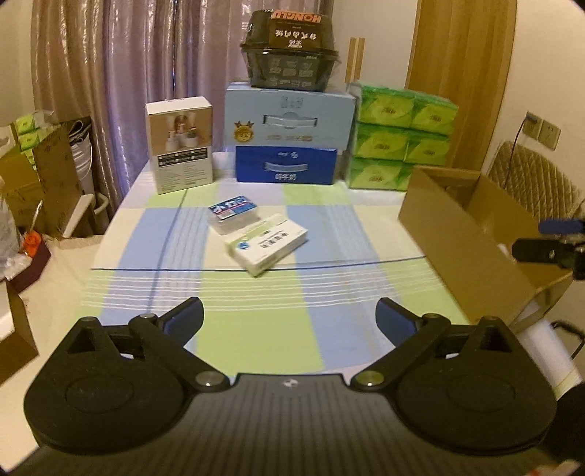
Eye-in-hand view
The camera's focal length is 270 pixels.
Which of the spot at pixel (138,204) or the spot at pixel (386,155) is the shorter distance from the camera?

the spot at pixel (138,204)

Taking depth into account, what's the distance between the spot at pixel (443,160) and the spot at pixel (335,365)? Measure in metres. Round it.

approx. 0.57 meters

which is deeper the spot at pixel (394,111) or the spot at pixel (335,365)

the spot at pixel (394,111)

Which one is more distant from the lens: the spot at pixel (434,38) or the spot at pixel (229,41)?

the spot at pixel (229,41)

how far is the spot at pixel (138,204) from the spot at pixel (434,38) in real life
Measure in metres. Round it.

approx. 0.94 meters

